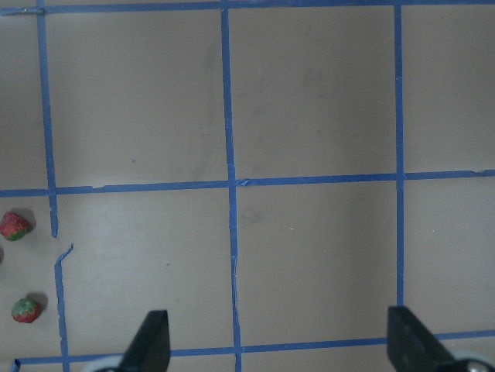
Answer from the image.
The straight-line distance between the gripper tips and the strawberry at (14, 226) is 45 cm.
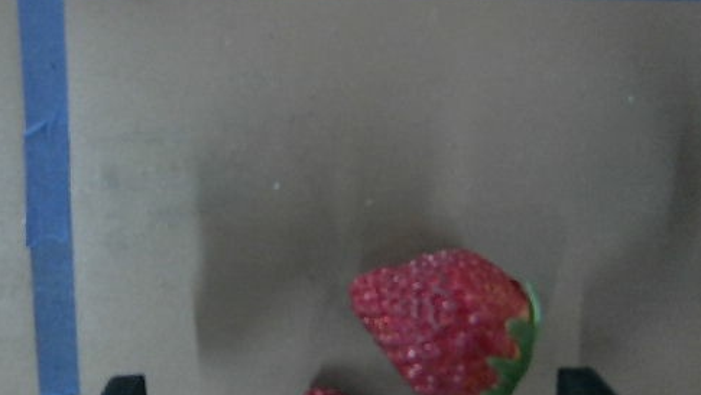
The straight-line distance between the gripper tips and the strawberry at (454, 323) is 4 cm.
